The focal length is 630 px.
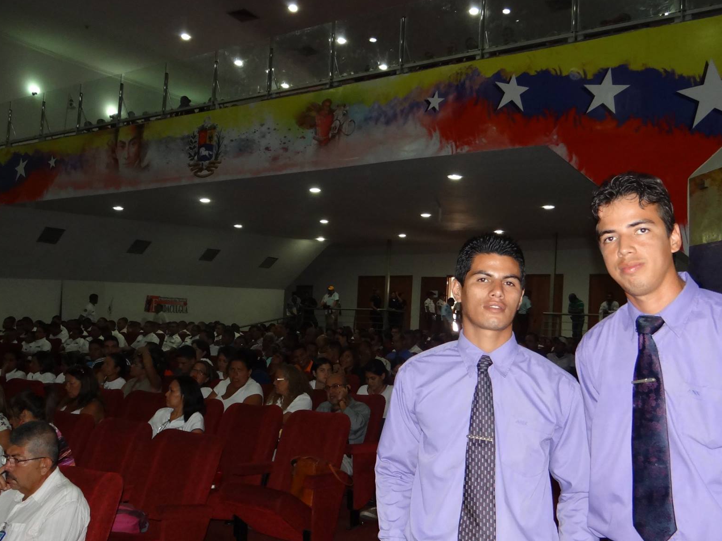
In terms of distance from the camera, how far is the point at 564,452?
1494mm

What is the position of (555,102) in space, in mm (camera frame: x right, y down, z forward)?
(2084, -1797, 6751)

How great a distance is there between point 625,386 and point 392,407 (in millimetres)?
574

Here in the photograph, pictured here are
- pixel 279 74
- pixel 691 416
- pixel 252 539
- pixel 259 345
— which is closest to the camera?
pixel 691 416

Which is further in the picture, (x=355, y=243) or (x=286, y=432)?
(x=355, y=243)

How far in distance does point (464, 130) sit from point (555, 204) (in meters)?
4.12

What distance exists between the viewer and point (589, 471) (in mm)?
1501

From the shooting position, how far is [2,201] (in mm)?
13172

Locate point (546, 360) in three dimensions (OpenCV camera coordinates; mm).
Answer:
(471, 229, 1577)

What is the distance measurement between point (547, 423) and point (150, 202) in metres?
12.1

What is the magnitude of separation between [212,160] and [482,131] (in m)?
4.64

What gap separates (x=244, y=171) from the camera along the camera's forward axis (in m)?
9.69

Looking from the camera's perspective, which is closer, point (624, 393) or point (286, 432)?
point (624, 393)

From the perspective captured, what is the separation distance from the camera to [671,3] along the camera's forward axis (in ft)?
20.5

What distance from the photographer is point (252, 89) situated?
9.89 m

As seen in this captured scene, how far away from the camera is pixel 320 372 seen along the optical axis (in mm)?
5895

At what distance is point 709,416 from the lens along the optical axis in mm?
1342

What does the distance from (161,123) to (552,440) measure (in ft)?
34.2

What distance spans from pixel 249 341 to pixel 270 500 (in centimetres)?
744

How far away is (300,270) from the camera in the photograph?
780 inches

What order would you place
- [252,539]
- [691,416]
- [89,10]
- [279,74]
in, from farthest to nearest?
[89,10] > [279,74] > [252,539] > [691,416]

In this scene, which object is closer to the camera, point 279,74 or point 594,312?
point 279,74

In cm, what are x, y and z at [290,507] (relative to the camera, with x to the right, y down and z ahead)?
(-41, 138, 362)
